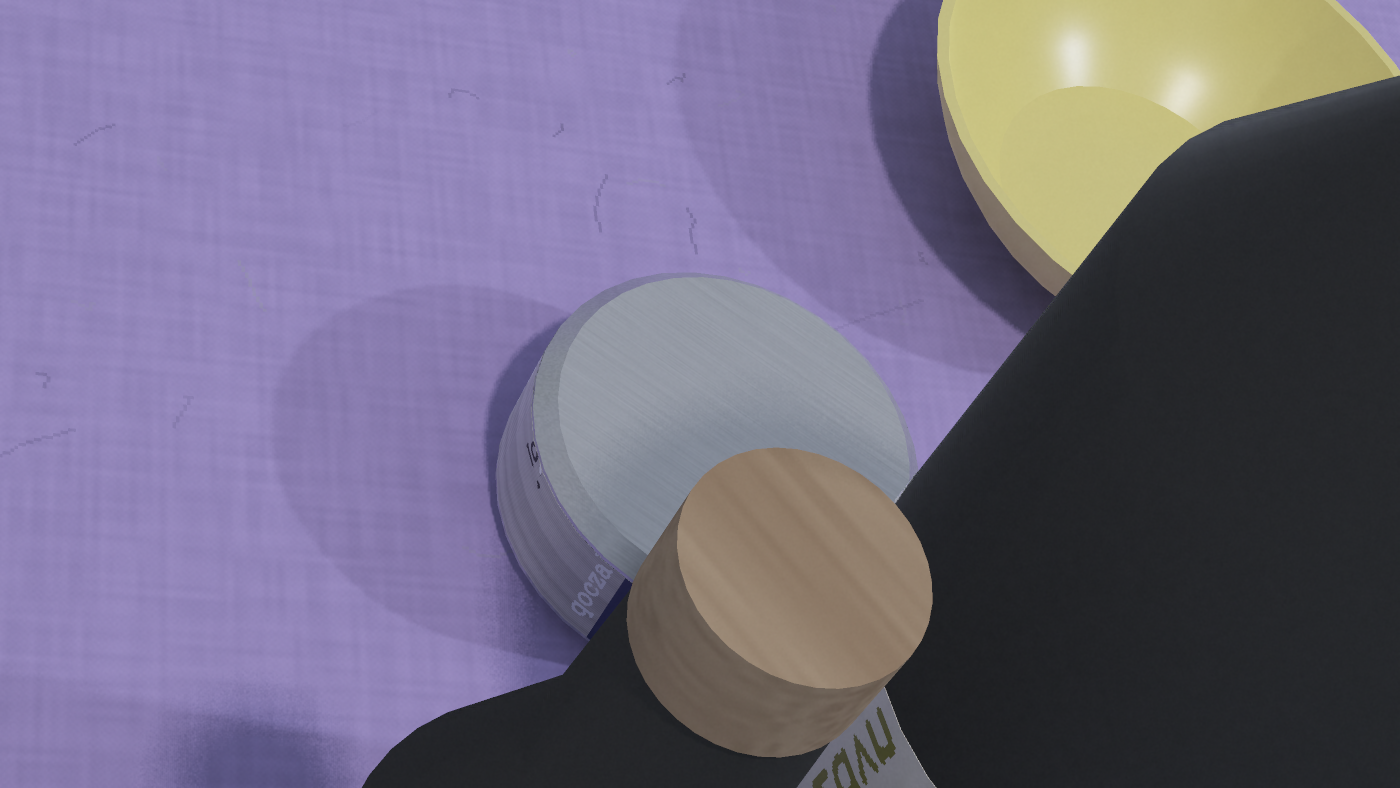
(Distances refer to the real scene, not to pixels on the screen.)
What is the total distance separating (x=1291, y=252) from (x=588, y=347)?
0.25 metres

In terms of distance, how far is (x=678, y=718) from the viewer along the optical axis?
0.30 metres

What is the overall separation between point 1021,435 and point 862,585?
6.2cm

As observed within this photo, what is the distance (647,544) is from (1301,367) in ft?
0.77

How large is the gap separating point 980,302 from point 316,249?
0.16 metres

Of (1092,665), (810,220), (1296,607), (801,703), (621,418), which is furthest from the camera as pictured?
(810,220)

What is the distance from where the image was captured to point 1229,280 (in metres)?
0.32

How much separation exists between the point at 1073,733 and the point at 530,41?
1.078 feet

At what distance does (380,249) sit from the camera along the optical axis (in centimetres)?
59.1

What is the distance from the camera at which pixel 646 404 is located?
21.59 inches

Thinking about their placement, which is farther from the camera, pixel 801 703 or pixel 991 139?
pixel 991 139

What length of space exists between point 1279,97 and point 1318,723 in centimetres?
39.4

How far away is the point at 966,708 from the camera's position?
36.5 cm

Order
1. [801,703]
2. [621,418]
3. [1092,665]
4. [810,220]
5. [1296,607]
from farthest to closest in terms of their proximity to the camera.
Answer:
[810,220], [621,418], [1092,665], [1296,607], [801,703]

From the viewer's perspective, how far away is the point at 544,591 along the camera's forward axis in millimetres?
550

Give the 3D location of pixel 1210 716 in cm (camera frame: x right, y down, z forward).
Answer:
(6.3, 4.0, 33.4)

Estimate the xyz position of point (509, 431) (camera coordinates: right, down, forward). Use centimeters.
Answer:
(-4.0, 0.8, 56.1)

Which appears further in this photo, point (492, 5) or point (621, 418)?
point (492, 5)

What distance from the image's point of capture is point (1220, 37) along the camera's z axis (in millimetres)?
698

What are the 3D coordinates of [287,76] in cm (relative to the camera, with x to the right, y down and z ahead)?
(-9.3, -7.2, 60.9)

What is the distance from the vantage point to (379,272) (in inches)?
23.13

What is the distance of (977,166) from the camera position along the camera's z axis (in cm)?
61.3

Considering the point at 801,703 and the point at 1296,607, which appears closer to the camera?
the point at 801,703
